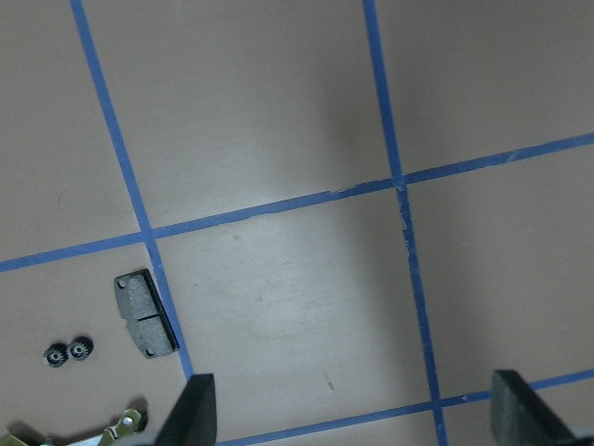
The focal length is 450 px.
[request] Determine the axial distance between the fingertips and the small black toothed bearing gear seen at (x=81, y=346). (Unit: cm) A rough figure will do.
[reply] Around 27 centimeters to go.
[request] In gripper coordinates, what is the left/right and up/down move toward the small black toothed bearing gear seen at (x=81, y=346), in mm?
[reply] Shift 244 millimeters left and 100 millimeters down.
